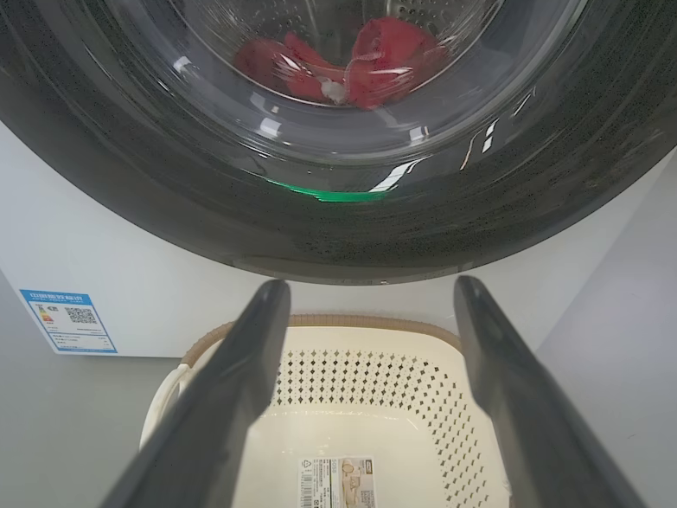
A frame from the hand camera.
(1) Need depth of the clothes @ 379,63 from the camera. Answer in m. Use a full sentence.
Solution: From where the picture was taken, the clothes @ 379,63 are about 0.351 meters away.
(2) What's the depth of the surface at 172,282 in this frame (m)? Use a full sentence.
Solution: The camera sees the surface at 172,282 at a depth of 0.435 meters.
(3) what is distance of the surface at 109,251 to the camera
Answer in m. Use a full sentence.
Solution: The depth at the surface at 109,251 is 0.403 meters.
